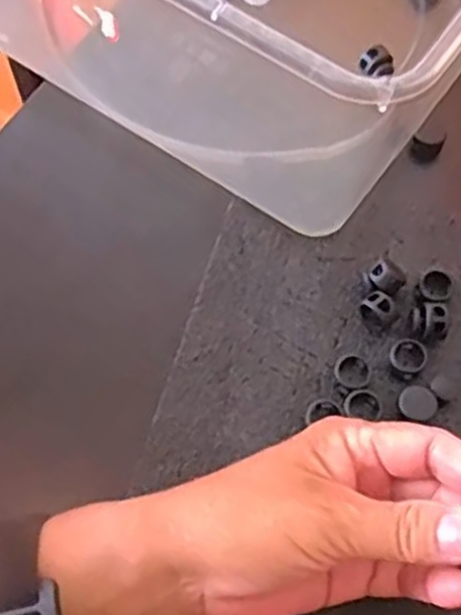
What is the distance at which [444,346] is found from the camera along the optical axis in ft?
1.206

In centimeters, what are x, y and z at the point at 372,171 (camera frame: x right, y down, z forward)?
(7.2, -6.9, 40.3)

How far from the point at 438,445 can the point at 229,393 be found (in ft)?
0.343

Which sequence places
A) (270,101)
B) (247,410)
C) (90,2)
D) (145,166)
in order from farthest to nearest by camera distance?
(90,2), (270,101), (145,166), (247,410)

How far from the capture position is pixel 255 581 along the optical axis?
27.3cm

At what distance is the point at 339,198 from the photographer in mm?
396

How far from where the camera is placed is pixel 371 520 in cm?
26.7

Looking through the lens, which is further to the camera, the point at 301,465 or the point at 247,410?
the point at 247,410

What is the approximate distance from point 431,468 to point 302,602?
7.4 centimetres

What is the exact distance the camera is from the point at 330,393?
355 mm

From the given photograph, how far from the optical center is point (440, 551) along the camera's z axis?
26.0 cm

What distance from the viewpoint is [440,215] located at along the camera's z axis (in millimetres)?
397

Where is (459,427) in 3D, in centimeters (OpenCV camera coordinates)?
(10.4, 5.4, 35.1)

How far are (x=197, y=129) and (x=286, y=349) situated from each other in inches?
5.75

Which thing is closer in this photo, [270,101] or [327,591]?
[327,591]

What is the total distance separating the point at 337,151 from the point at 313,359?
0.375ft

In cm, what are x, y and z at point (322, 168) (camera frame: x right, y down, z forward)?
(4.7, -7.0, 40.3)

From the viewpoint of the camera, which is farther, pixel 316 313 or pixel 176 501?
pixel 316 313

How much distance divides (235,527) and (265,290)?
0.453ft

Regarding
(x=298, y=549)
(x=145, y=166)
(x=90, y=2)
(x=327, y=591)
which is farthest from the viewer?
(x=90, y=2)

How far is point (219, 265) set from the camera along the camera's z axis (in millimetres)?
381

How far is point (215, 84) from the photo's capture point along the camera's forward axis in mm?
448

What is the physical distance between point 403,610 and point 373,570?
27 millimetres
